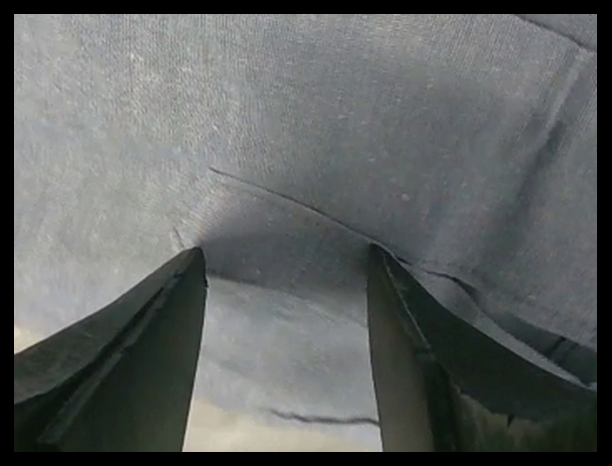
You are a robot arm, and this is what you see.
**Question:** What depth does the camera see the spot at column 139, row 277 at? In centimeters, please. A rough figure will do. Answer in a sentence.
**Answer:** The spot at column 139, row 277 appears at a camera distance of 17 cm.

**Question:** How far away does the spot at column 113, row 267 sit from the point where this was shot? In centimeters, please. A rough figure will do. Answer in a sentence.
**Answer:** From the look of it, the spot at column 113, row 267 is 17 cm from the camera.

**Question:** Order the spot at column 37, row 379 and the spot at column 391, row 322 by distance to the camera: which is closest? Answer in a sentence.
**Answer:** Looking at the spot at column 37, row 379 and the spot at column 391, row 322, what sits nearer the lens is the spot at column 37, row 379.

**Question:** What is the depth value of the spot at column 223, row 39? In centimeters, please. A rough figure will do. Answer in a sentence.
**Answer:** The z-distance from the camera to the spot at column 223, row 39 is 12 cm.

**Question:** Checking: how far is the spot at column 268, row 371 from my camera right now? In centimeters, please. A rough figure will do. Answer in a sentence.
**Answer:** The spot at column 268, row 371 has a depth from the camera of 19 cm.

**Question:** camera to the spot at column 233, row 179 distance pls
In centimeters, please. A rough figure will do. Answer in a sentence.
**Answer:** The distance from the camera to the spot at column 233, row 179 is 15 cm.

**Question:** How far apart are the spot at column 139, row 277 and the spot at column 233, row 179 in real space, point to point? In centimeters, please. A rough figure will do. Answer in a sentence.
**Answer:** Measured in 3D, the distance from the spot at column 139, row 277 to the spot at column 233, row 179 is 5 cm.

